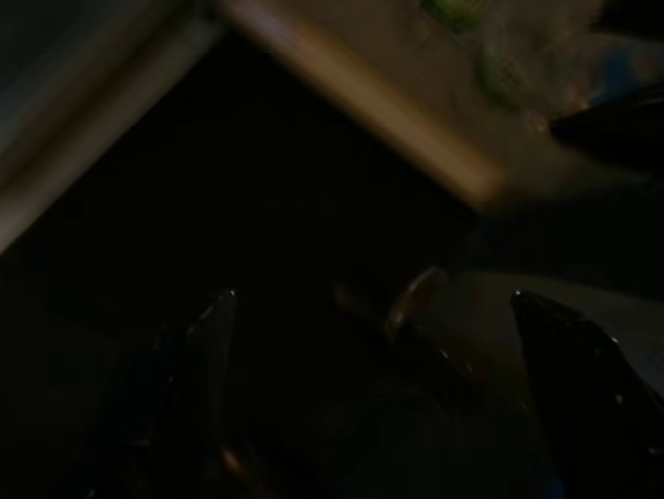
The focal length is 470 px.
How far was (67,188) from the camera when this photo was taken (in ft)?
2.08

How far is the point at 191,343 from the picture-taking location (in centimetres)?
8.3

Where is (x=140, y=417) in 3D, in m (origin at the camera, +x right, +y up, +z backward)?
(-0.028, -0.024, -0.069)

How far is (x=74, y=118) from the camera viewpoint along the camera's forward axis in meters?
0.62

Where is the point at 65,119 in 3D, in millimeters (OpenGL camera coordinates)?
(-336, 164, -605)

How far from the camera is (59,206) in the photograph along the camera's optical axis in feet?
2.06

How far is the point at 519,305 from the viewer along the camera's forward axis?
0.10 metres

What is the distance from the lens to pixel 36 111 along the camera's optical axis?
566 mm

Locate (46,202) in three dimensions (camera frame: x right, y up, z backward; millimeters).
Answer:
(-372, 61, -626)

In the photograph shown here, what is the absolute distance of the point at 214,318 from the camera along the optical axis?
9.6 centimetres

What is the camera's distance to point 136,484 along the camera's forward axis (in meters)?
0.07

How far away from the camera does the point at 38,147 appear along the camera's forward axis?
59.8cm
